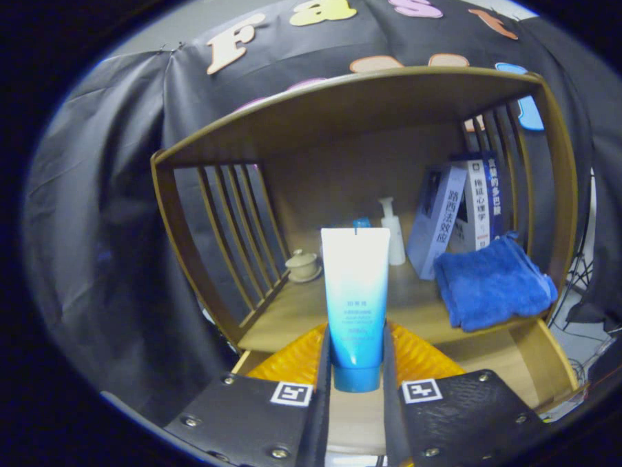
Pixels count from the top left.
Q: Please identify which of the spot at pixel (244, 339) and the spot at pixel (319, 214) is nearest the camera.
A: The spot at pixel (244, 339).
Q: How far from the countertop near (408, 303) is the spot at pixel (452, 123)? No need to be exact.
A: 46 centimeters.
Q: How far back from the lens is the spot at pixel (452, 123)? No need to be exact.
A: 38 centimeters.
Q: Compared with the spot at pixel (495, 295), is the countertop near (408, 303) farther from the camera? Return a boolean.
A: True
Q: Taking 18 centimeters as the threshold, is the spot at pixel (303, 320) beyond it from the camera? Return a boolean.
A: True
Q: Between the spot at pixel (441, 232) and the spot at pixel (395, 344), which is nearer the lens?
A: The spot at pixel (395, 344).
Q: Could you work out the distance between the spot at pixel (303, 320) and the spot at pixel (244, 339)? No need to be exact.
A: 12 centimeters.
